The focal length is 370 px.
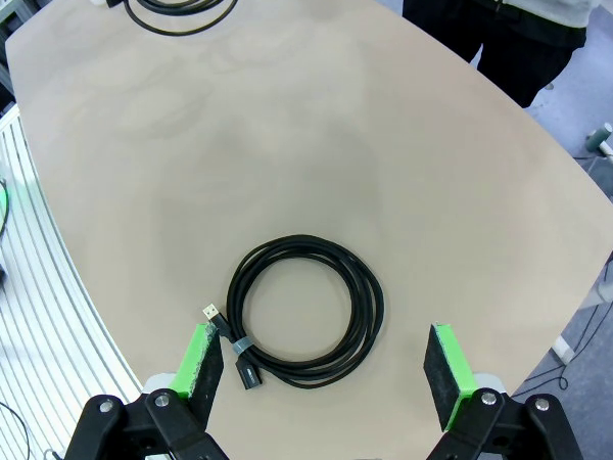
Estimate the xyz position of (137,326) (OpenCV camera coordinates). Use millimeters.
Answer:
(-191, 108, 379)

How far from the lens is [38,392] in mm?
492

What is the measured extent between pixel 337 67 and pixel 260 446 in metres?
0.474

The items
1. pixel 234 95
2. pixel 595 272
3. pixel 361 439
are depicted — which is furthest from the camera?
pixel 234 95

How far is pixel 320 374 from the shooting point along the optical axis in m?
0.345

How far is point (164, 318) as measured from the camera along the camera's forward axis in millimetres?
381

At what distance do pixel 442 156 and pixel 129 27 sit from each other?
1.909 ft

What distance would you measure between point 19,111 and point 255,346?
0.609 metres

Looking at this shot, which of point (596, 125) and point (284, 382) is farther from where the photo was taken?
point (596, 125)

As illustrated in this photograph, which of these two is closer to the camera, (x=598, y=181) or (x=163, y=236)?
(x=163, y=236)

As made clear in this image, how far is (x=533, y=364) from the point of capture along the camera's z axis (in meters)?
0.336

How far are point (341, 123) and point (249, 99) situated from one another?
0.419ft

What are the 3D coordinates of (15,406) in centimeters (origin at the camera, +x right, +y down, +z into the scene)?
(-54.7, 32.5, 48.3)

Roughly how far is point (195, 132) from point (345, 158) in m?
0.197

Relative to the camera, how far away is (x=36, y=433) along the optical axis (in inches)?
18.30

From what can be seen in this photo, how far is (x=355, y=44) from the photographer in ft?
1.617

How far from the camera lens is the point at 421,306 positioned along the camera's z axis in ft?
1.206

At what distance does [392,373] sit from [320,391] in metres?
0.075

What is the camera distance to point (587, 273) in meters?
0.362

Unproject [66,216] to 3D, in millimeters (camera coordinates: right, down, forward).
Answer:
(-326, -21, 433)

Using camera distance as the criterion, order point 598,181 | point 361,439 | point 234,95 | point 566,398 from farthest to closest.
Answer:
point 566,398
point 598,181
point 234,95
point 361,439

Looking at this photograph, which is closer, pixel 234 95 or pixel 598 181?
pixel 234 95

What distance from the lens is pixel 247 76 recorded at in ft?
1.588
